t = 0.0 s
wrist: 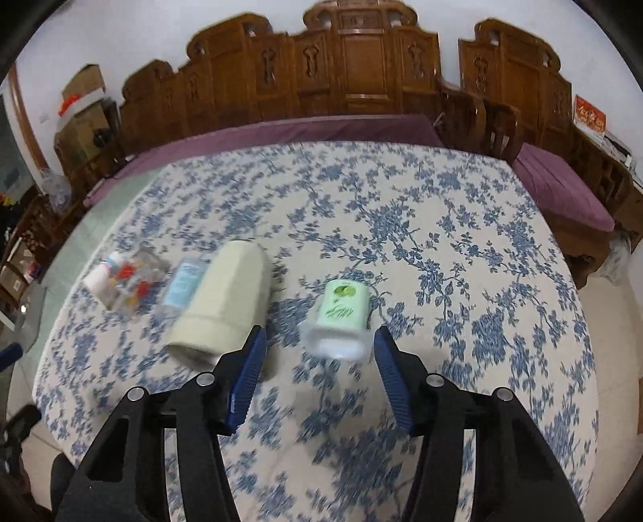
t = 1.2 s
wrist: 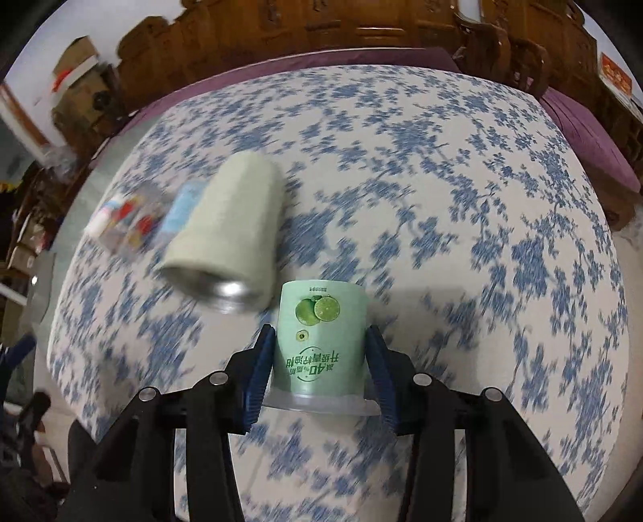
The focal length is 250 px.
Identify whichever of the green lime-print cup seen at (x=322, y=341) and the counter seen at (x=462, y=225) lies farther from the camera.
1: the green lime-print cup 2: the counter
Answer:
2
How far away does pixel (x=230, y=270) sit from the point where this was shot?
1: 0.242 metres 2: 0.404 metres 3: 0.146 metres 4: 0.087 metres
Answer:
3
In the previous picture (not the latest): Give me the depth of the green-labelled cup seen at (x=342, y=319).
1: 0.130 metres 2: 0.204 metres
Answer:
2
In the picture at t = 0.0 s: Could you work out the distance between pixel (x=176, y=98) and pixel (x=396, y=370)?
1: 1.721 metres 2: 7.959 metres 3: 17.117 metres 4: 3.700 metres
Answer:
1
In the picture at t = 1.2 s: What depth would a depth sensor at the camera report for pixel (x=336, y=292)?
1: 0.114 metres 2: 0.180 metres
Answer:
1
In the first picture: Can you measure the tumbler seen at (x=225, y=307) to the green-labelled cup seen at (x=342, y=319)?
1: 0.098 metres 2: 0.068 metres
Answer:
1
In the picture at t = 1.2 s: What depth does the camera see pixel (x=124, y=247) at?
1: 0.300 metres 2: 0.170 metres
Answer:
1
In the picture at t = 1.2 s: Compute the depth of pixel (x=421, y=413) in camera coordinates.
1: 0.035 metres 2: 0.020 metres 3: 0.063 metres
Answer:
3
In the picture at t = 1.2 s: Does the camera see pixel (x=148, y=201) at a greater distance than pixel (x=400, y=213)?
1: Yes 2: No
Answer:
1
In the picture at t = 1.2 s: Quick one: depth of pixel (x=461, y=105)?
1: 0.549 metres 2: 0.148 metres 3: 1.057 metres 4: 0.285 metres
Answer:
4
